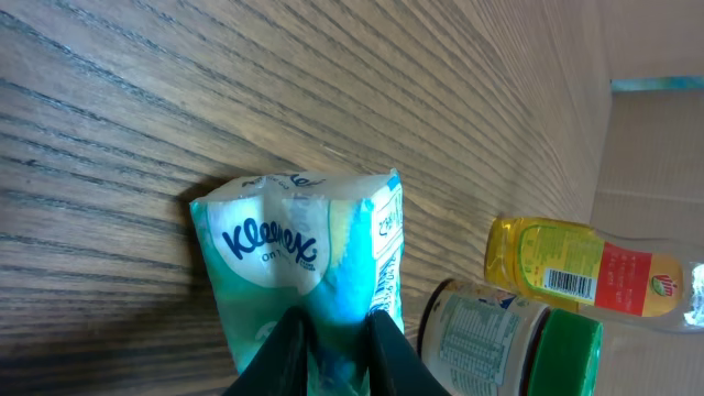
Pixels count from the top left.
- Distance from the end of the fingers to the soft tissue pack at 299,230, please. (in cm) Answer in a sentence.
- The distance separating the soft tissue pack at 299,230 from the fingertips is 3.2 cm.
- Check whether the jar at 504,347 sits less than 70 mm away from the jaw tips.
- no
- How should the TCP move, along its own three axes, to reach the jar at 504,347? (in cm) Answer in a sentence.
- Move the gripper 8.1 cm to the right, 7.8 cm down and 6.5 cm forward.
